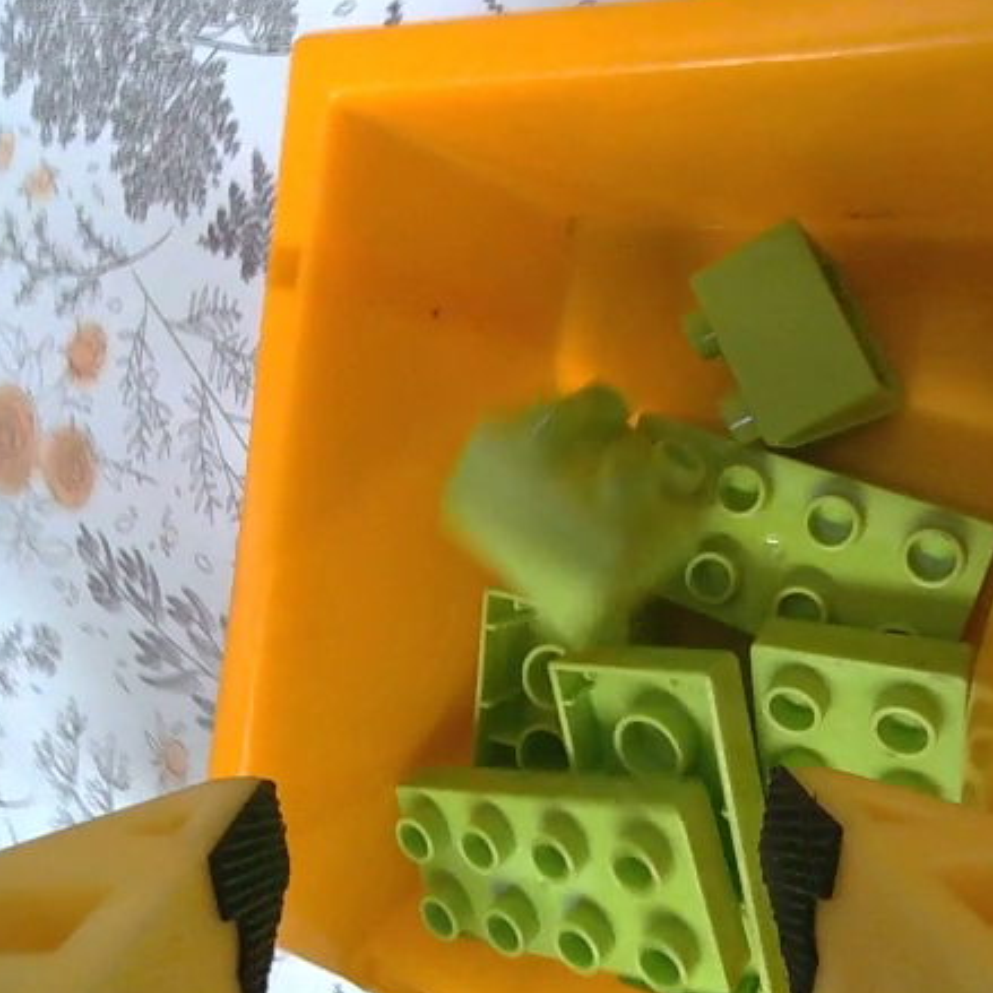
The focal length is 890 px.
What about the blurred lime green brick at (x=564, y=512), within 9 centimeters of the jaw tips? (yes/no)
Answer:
yes
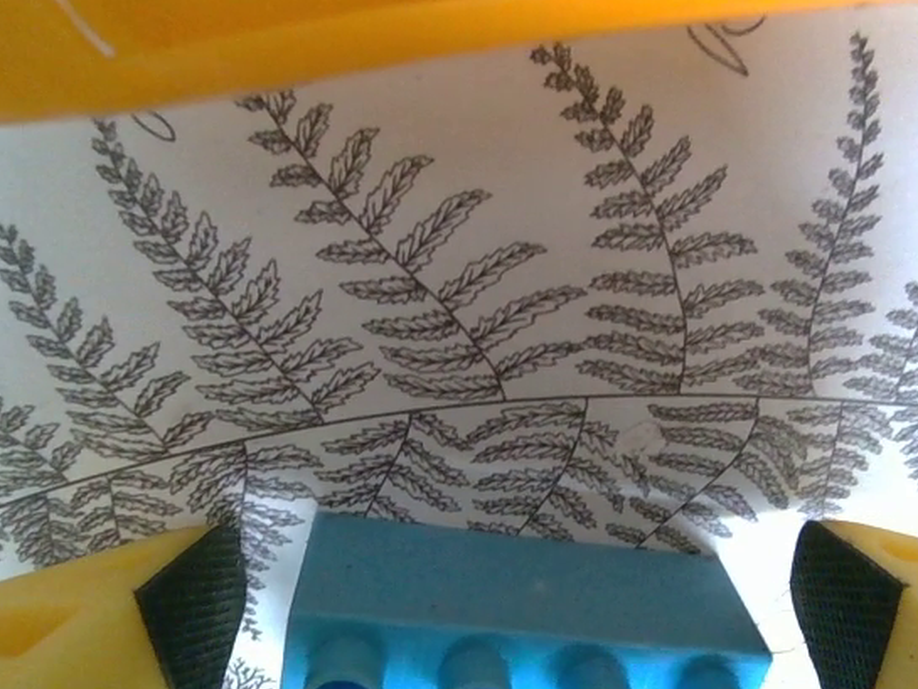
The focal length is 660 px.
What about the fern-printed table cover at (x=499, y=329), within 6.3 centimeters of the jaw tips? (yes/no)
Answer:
yes
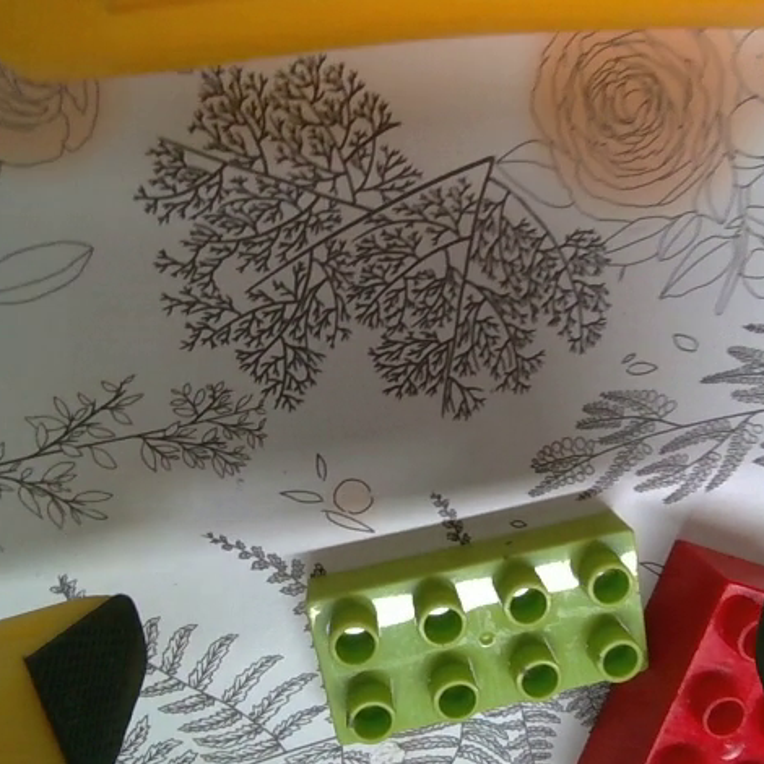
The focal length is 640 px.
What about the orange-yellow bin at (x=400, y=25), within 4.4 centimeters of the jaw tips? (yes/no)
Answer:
no
